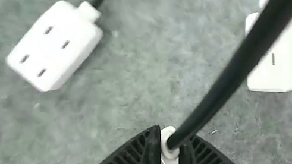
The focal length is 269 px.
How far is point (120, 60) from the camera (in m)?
0.184
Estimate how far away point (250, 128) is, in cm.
19.7
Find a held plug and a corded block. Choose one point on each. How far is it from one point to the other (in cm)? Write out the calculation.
Held plug: at (167, 156), depth: about 12.7 cm
Corded block: at (53, 43), depth: about 16.1 cm
Gap in the image plane: about 9.1 cm
Depth gap = 16.1 - 12.7 = 3.4 cm
Total distance = sqrt(gap in the image plane^2 + depth gap^2) = sqrt(9.1^2 + 3.4^2) = 9.7 cm
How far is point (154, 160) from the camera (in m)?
0.117
